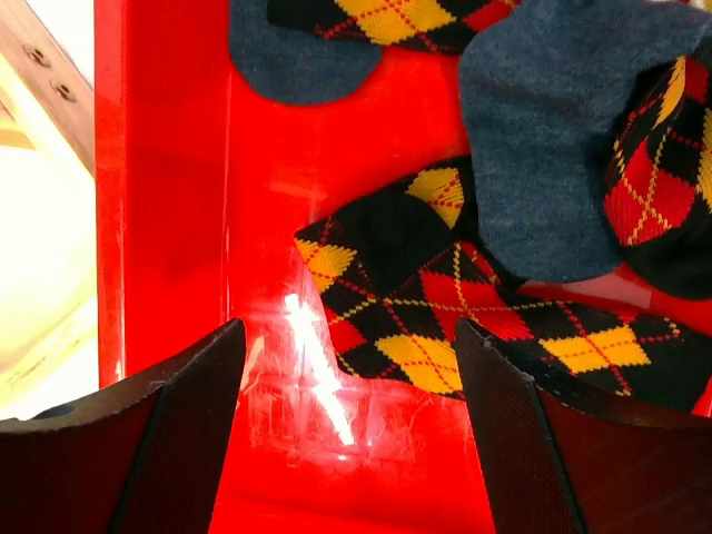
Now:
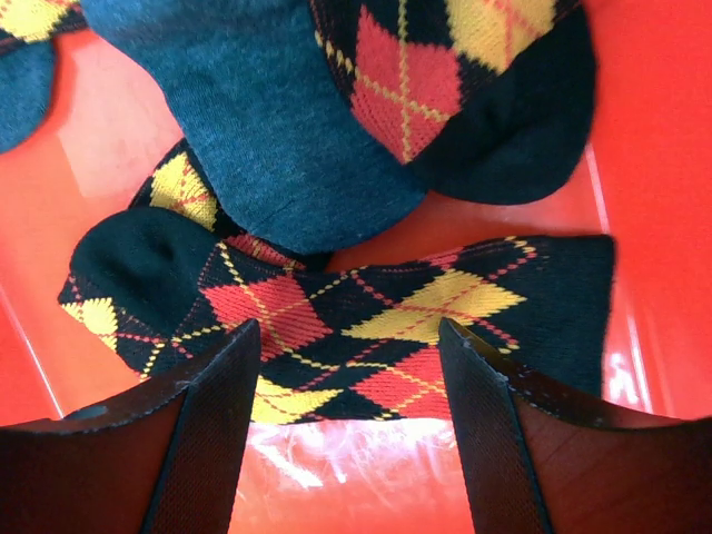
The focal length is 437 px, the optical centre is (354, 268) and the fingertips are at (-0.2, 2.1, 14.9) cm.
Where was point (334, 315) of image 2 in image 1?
[537, 326]
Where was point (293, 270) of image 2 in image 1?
[494, 282]
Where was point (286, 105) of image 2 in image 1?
[550, 169]
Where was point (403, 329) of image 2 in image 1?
[570, 354]
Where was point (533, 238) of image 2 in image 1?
[680, 325]
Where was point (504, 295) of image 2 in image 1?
[640, 355]
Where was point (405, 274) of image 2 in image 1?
[602, 317]
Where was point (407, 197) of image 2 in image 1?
[605, 265]
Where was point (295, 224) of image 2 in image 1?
[523, 253]
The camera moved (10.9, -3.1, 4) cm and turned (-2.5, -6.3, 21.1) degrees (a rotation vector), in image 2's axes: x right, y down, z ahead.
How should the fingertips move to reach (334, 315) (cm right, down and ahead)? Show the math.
Same point in image 1: (537, 326)
Lens distortion: small
Corrected for the turn = (537, 326) rotated by (2.5, 6.3, -21.1) degrees = (601, 227)
Parallax in x = 601 − 334 = 267 px
Pixels from centre = 601 − 354 = 247 px
Depth = (focal length × move right − pixels from centre × move ahead) / parallax = (437 × 10.9 − 247 × 4) / 267 = (4763.3 − 988) / 267 = 3775.3 / 267 = 14.1 cm
Right of the camera = (x − centre x) × depth / focal length = (334 − 354) × 14.1 / 437 = -0.6 cm
Down from the camera = (y − centre y) × depth / focal length = (315 − 268) × 14.1 / 437 = 1.5 cm
Offset = (right, down, depth) − fingertips = (-0.6, 1.5, 14.1) − (-0.2, 2.1, 14.9) = (-0.4, -0.6, -0.8) cm
Would closing now pinch that exact spot? yes
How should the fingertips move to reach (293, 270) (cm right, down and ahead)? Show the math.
Same point in image 1: (494, 282)
Lens distortion: small
Corrected for the turn = (494, 282) rotated by (2.5, 6.3, -21.1) degrees = (540, 201)
Parallax in x = 540 − 293 = 247 px
Pixels from centre = 540 − 354 = 186 px
Depth = (focal length × move right − pixels from centre × move ahead) / parallax = (437 × 10.9 − 186 × 4) / 247 = (4763.3 − 744) / 247 = 4019.3 / 247 = 16.3 cm
Right of the camera = (x − centre x) × depth / focal length = (293 − 354) × 16.3 / 437 = -2.3 cm
Down from the camera = (y − centre y) × depth / focal length = (270 − 268) × 16.3 / 437 = 0.1 cm
Offset = (right, down, depth) − fingertips = (-2.3, 0.1, 16.3) − (-0.2, 2.1, 14.9) = (-2.1, -2.0, 1.4) cm
Would closing now pinch that exact spot? no
